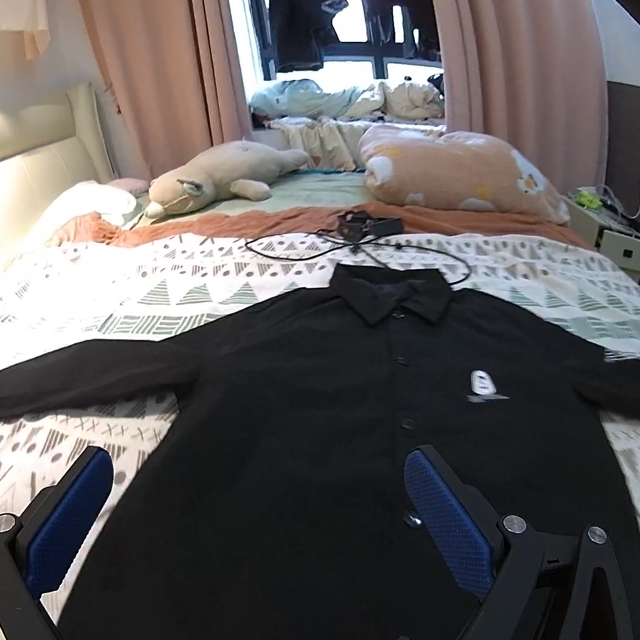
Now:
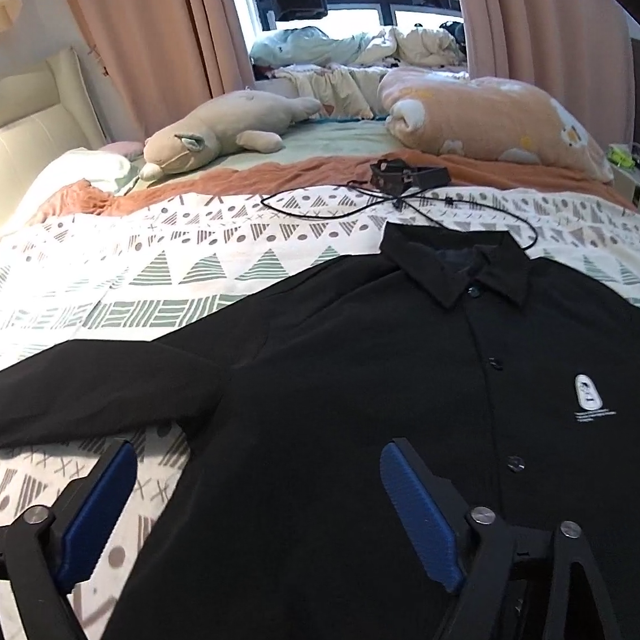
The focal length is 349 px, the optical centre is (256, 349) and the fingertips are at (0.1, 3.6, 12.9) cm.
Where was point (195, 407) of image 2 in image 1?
[185, 377]
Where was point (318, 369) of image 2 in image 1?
[270, 359]
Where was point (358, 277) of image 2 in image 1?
[309, 303]
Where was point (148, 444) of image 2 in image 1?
[148, 408]
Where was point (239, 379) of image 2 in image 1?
[216, 362]
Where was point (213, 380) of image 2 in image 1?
[198, 361]
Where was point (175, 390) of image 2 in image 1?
[171, 368]
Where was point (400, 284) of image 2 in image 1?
[339, 307]
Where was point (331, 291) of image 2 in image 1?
[287, 312]
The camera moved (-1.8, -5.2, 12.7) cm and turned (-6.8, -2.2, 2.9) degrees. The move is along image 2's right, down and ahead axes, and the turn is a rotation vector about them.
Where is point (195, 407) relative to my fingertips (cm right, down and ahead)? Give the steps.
Same point in image 1: (185, 377)
Lens distortion: small
With the camera's turn undone = (185, 377) rotated by (6.8, 2.2, -2.9) degrees = (200, 339)
Shift in y = 339 - 407 = -68 px
Pixels from centre = 339 - 349 = -10 px
Depth = (focal length × move down - pixels from centre × move ahead) / shift = (349 × (-5.2) - (-10) × 12.7) / (-68) = (-1814.8 - (-127)) / (-68) = -1687.8 / (-68) = 24.8 cm
Right of the camera = (x - centre x) × depth / focal length = (195 - 256) × 24.8 / 349 = -4.3 cm
Down from the camera = (y - centre y) × depth / focal length = (407 - 349) × 24.8 / 349 = 4.1 cm
Offset = (right, down, depth) - fingertips = (-4.3, 4.1, 24.8) - (0.1, 3.6, 12.9) = (-4.4, 0.5, 11.9) cm
Would the fingertips close on that exact spot? no
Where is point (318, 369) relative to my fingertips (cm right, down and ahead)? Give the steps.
Same point in image 1: (270, 359)
Lens distortion: small
With the camera's turn undone = (270, 359) rotated by (6.8, 2.2, -2.9) degrees = (283, 316)
Shift in y = 316 - 369 = -53 px
Pixels from centre = 316 - 349 = -33 px
Depth = (focal length × move down - pixels from centre × move ahead) / shift = (349 × (-5.2) - (-33) × 12.7) / (-53) = (-1814.8 - (-419.1)) / (-53) = -1395.7 / (-53) = 26.3 cm
Right of the camera = (x - centre x) × depth / focal length = (318 - 256) × 26.3 / 349 = 4.7 cm
Down from the camera = (y - centre y) × depth / focal length = (369 - 349) × 26.3 / 349 = 1.5 cm
Offset = (right, down, depth) - fingertips = (4.7, 1.5, 26.3) - (0.1, 3.6, 12.9) = (4.6, -2.1, 13.4) cm
Would the fingertips close on that exact spot? no
